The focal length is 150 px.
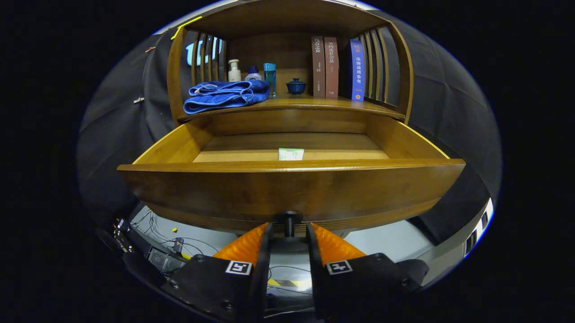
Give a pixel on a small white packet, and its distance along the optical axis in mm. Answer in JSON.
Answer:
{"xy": [290, 154], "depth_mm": 306}

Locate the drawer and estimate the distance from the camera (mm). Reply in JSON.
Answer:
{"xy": [287, 189], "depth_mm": 121}

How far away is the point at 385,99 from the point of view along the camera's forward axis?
321mm

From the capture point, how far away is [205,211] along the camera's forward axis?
142 mm

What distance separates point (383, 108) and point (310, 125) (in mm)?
222

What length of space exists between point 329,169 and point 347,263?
0.078 meters

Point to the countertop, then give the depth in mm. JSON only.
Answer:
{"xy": [315, 104], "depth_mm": 267}

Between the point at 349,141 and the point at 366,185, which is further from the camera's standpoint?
the point at 349,141

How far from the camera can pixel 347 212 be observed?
0.143 metres

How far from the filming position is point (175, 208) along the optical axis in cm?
14.4

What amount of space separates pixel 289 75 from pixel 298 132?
0.326 meters

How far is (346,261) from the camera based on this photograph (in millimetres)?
64

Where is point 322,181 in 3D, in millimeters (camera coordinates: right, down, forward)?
(26, 13, 117)

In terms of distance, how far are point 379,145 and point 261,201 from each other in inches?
14.74

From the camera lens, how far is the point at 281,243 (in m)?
0.107

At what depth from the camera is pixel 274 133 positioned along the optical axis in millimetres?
432

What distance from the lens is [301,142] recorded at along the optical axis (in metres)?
0.379

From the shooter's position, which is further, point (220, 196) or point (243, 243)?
point (220, 196)

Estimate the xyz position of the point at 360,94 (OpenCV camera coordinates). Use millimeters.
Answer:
(222, -269, 380)

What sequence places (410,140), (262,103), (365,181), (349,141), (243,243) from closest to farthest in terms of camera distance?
(243,243)
(365,181)
(410,140)
(262,103)
(349,141)
